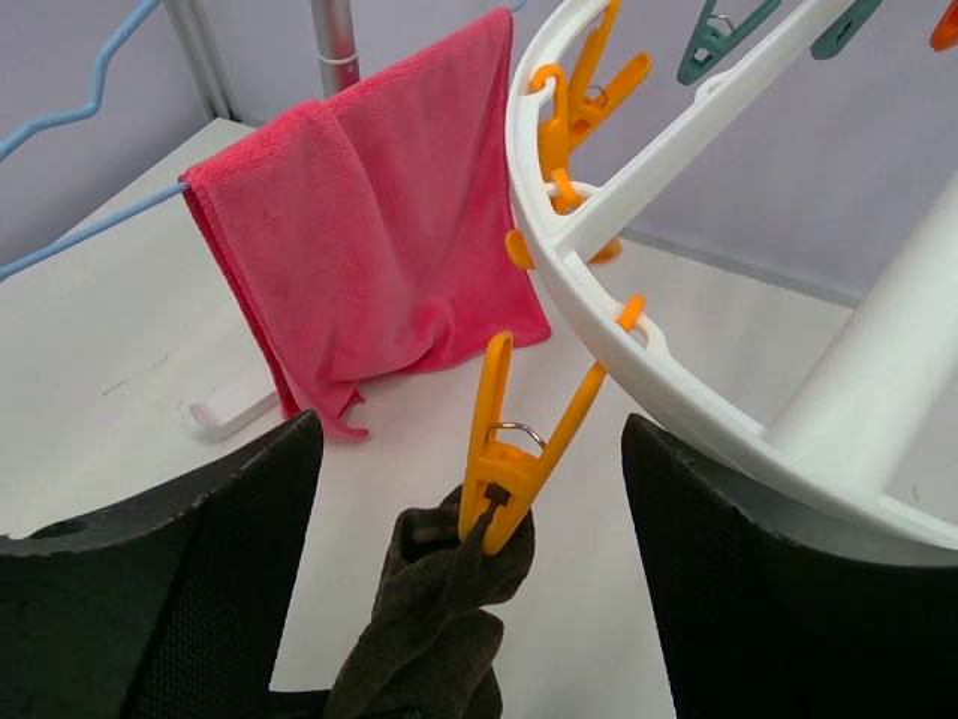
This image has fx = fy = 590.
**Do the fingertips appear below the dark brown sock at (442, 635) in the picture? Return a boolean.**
False

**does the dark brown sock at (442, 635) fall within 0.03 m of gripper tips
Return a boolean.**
False

